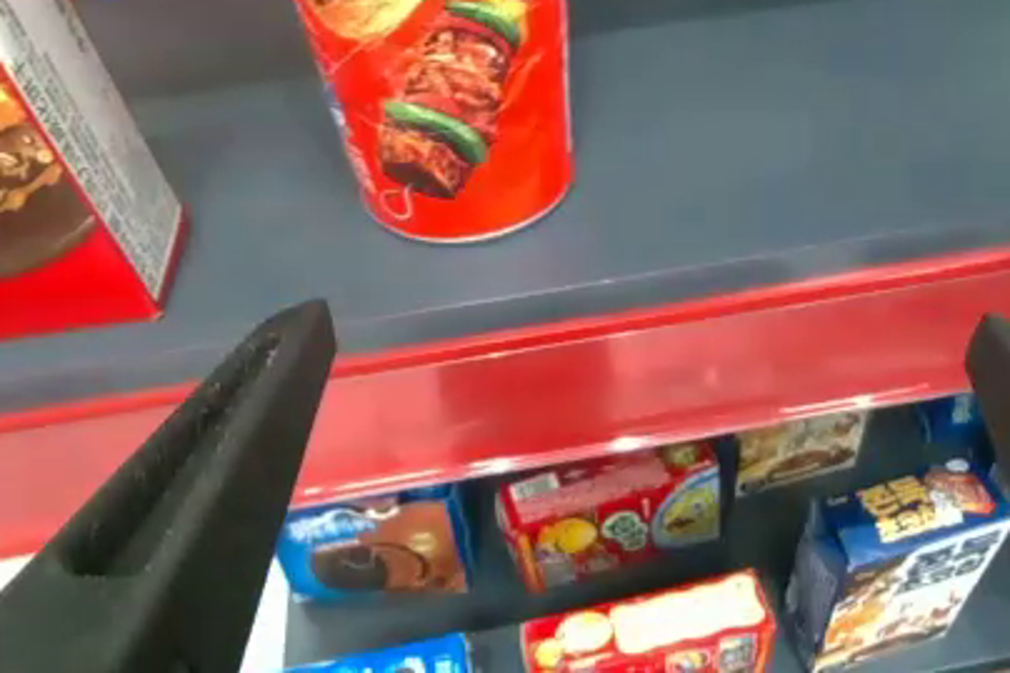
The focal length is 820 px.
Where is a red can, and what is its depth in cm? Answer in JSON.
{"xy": [431, 6], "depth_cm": 18.8}
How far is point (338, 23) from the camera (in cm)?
19.2
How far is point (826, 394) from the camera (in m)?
0.225
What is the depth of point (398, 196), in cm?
22.8
